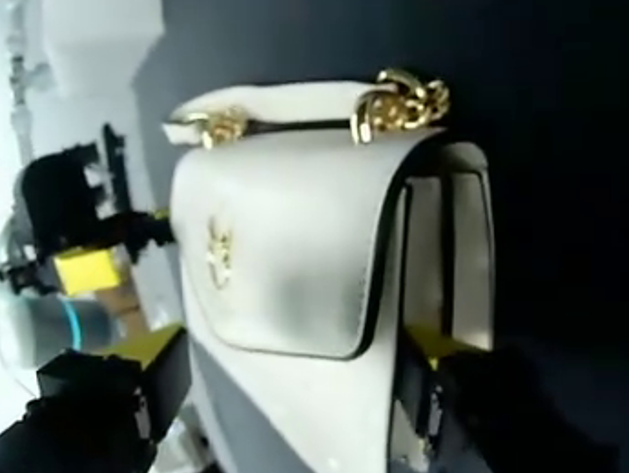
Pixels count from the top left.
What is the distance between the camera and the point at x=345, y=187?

102 mm.

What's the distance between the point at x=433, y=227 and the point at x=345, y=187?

34 mm.

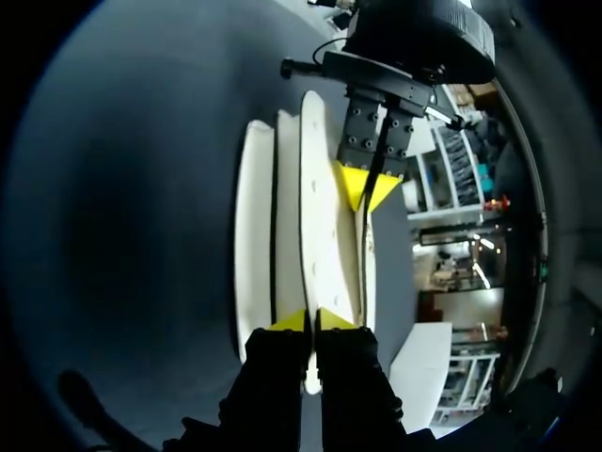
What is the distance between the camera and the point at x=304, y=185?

122 mm.

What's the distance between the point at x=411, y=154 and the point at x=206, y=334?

688 mm.

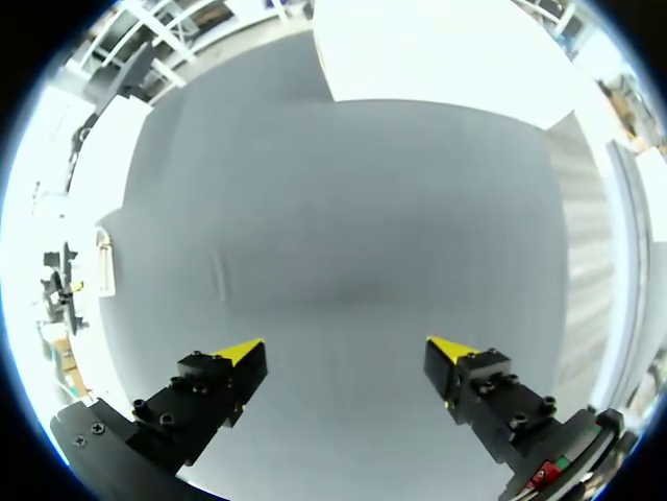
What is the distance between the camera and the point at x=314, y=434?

260 mm.

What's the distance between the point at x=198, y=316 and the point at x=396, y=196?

341 mm.

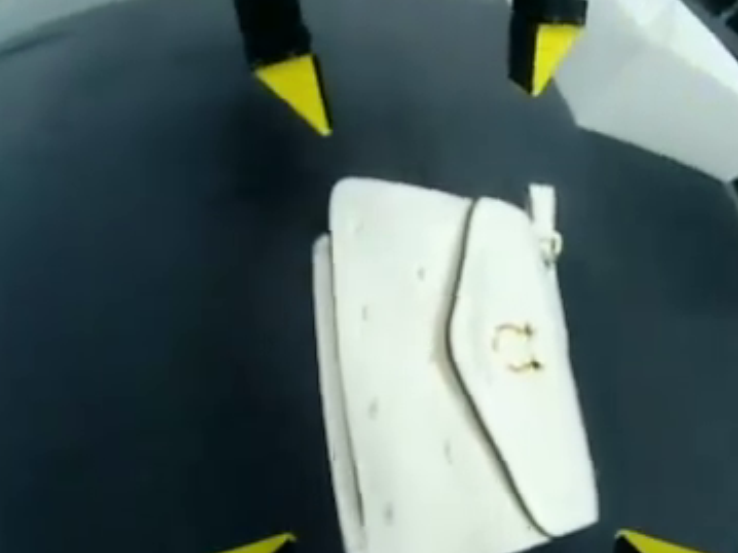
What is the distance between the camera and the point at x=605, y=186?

383 mm.

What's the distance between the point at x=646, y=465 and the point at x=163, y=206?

390 mm.

